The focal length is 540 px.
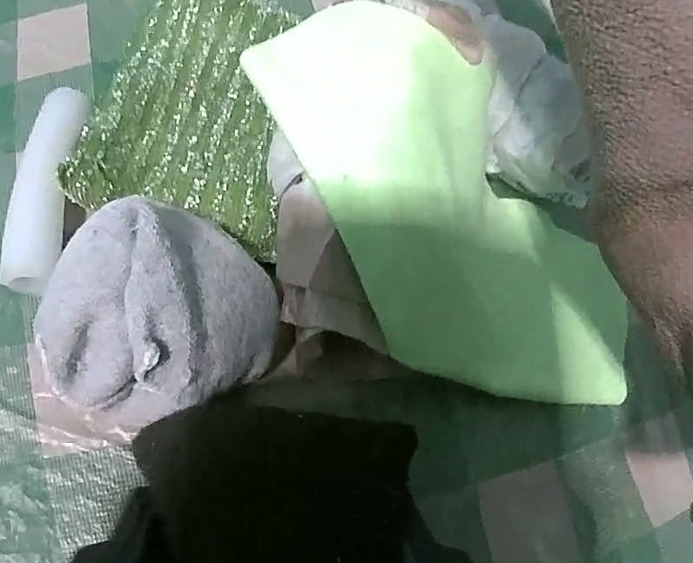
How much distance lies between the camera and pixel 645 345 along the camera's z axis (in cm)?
18.1

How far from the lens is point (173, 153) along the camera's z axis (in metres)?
0.157

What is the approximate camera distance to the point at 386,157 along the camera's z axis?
0.450ft

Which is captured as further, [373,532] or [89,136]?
[89,136]

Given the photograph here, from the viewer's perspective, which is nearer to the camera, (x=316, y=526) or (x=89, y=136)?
(x=316, y=526)

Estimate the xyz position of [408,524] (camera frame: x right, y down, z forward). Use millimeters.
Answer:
(14, 49, 100)

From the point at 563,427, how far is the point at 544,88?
0.355ft

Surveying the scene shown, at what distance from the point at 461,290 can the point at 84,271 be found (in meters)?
0.097

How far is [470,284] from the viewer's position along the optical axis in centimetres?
14.8

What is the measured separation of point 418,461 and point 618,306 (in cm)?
9.0

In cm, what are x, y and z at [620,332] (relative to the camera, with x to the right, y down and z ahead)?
(9.5, 1.4, 16.8)

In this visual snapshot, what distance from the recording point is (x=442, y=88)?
14.3cm

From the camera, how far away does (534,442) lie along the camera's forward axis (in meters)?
0.158

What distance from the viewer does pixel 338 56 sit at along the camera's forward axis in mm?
141

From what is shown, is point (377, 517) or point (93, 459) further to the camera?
point (93, 459)

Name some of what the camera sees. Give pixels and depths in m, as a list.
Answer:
- black soft cloth (280, 515): 0.094 m
- rolled grey towel (158, 315): 0.105 m
- light green foam sheet (428, 193): 0.140 m
- white foam tube (41, 189): 0.144 m
- sparkly green cloth (185, 115): 0.162 m

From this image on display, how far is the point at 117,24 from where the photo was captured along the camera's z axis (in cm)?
18.1

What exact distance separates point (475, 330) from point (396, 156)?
2.05 inches
